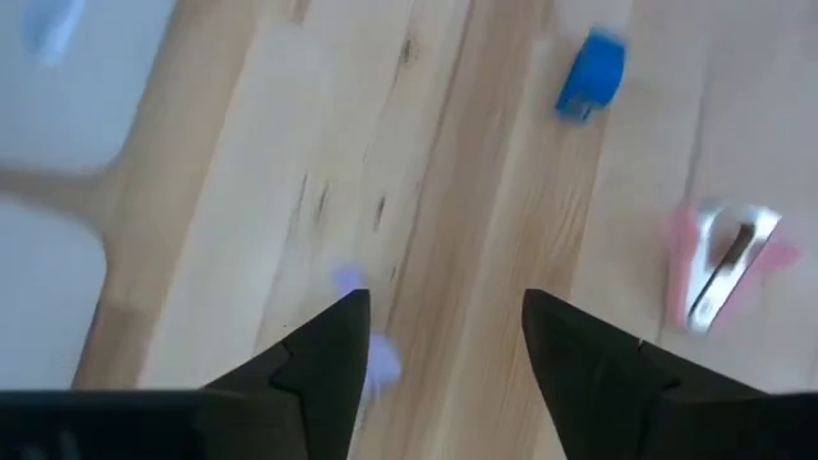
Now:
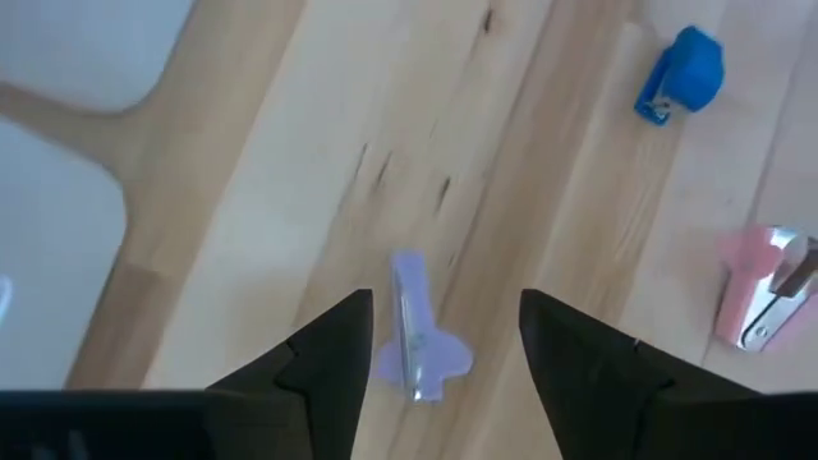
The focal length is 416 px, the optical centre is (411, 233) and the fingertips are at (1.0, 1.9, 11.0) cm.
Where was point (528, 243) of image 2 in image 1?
[466, 247]
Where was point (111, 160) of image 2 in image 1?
[91, 217]
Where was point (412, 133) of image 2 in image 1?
[346, 161]
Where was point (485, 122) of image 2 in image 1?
[413, 140]
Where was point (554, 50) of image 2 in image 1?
[471, 66]
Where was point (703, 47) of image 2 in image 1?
[604, 46]
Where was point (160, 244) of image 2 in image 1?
[135, 286]
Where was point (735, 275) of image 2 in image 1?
[675, 257]
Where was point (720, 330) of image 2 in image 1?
[669, 311]
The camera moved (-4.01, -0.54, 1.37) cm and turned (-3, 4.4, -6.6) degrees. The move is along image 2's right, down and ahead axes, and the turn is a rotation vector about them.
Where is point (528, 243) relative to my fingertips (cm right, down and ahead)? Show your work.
In image 1: (466, 247)
Lens distortion: small
With the camera's turn undone = (466, 247) rotated by (3, -4.4, 6.6) degrees = (433, 230)
Disparity in x = 433 − 528 = -95 px
Pixels from centre = 433 − 411 = 22 px
Depth = (focal length × move right − pixels from centre × move ahead) / disparity = (416 × (-4.01) − 22 × 1.37) / (-95) = (-1668.16 − 30.14) / (-95) = -1698.3 / (-95) = 17.9 cm
Right of the camera = (x − centre x) × depth / focal length = (528 − 411) × 17.9 / 416 = 5.0 cm
Down from the camera = (y − centre y) × depth / focal length = (243 − 233) × 17.9 / 416 = 0.4 cm
Offset = (right, down, depth) − fingertips = (5.0, 0.4, 17.9) − (1.0, 1.9, 11.0) = (4.0, -1.5, 6.9) cm
Between the fingers? no
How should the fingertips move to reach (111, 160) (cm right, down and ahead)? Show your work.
In image 1: (91, 217)
Lens distortion: small
With the camera's turn undone = (91, 217) rotated by (3, -4.4, 6.6) degrees = (40, 152)
Disparity in x = 40 − 111 = -71 px
Pixels from centre = 40 − 411 = -371 px
Depth = (focal length × move right − pixels from centre × move ahead) / disparity = (416 × (-4.01) − (-371) × 1.37) / (-71) = (-1668.16 − (-508.27)) / (-71) = -1159.89 / (-71) = 16.3 cm
Right of the camera ≈ -11.9 cm
Down from the camera ≈ -2.9 cm
Offset = (right, down, depth) − fingertips = (-11.9, -2.9, 16.3) − (1.0, 1.9, 11.0) = (-12.9, -4.8, 5.3) cm
Between the fingers? no
